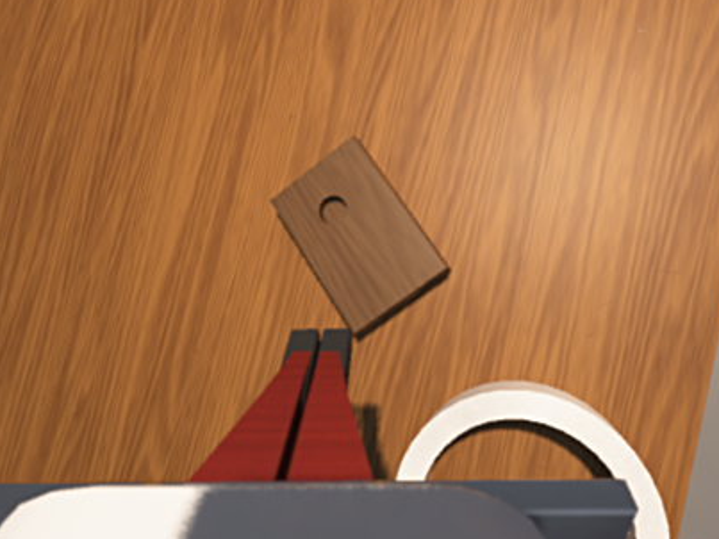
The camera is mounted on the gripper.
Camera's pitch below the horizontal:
71°
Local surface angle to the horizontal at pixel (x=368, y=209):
0°
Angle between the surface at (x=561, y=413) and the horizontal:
1°
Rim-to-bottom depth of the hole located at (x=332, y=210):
0.5 cm
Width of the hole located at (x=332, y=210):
1.3 cm
